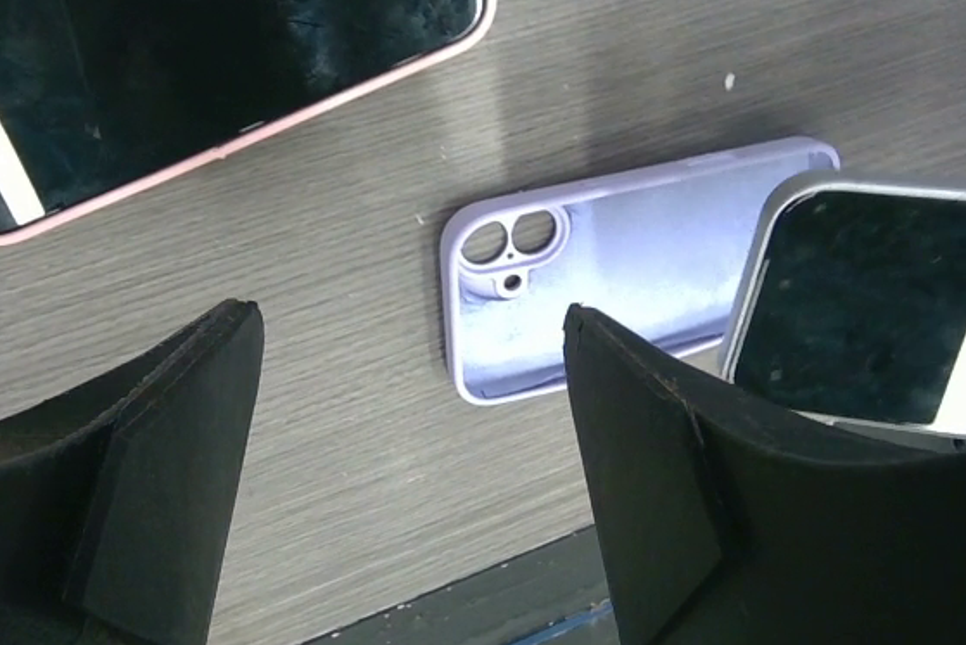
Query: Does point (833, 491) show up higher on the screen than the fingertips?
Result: No.
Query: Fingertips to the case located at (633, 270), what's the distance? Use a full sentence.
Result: Distance from the claw tips to the case located at (633, 270) is estimated at 0.12 meters.
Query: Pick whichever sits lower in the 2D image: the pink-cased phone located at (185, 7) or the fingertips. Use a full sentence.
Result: In the 2D image, the fingertips appear lower than the pink-cased phone located at (185, 7).
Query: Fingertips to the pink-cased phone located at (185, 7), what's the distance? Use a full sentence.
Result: Distance from the claw tips to the pink-cased phone located at (185, 7) is estimated at 0.09 meters.
